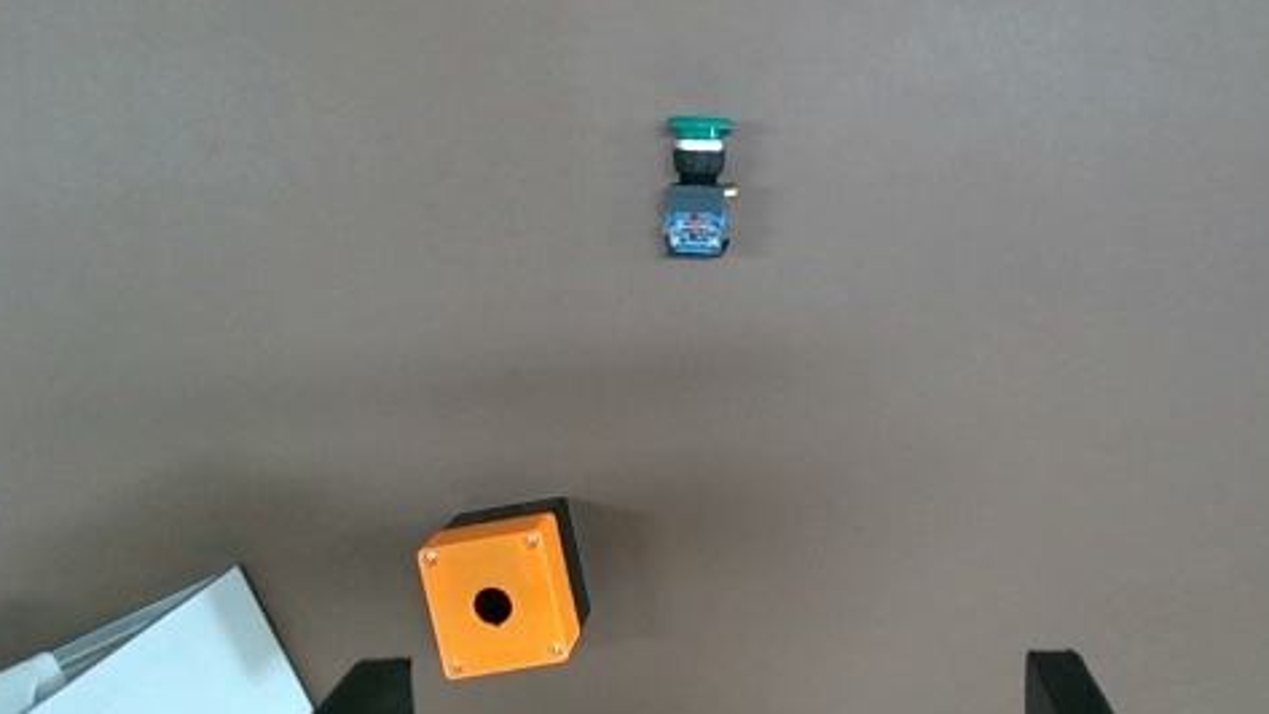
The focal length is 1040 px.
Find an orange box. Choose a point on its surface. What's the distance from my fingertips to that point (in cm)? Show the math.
Where the fingertips would meet: at (721, 672), depth ≈ 16.4 cm
Orange box: at (500, 573), depth ≈ 58.5 cm
Forward = object depth - fingertip depth = 58.5 - 16.4 = 42.1 cm
Right of the fingertips ≈ -15.3 cm
Down from the fingertips ≈ 9.8 cm
Total distance = √(forward² + right² + down²) = √(42.1² + (-15.3)² + 9.8²) = 45.9 cm
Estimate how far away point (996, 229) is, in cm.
61.0
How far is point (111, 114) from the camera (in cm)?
61.8
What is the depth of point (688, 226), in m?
0.587
